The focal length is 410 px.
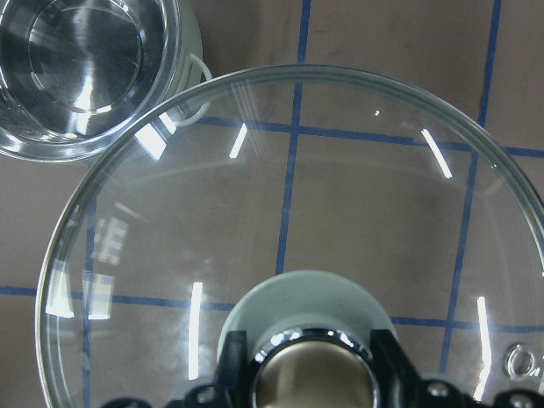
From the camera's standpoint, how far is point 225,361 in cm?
13.1

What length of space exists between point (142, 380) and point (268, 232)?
269 mm

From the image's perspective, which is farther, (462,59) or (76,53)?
(462,59)

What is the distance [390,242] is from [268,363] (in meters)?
0.413

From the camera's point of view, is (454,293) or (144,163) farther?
(454,293)

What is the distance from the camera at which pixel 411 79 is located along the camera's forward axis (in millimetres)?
501

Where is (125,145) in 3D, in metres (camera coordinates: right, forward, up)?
(-0.074, 0.206, 0.030)

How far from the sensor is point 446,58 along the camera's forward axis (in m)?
0.497

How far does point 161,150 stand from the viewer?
228 millimetres

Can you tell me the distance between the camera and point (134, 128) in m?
0.203

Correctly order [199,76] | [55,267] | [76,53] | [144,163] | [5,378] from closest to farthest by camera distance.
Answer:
[55,267] → [144,163] → [199,76] → [76,53] → [5,378]

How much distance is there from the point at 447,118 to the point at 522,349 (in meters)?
0.137

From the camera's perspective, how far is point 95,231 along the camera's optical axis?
0.219 m

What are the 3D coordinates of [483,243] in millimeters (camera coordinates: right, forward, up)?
(236, 448, -44)

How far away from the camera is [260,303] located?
0.507 ft

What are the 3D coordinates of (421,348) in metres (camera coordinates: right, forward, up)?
(0.195, 0.527, -0.189)

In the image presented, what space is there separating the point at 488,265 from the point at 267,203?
258mm

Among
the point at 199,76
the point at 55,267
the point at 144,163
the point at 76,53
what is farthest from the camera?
the point at 76,53

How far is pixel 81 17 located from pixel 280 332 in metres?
0.449

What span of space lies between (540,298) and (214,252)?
0.314 m

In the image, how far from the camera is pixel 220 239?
1.459ft

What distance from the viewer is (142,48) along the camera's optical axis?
1.453 ft

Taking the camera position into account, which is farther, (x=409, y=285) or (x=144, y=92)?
(x=409, y=285)
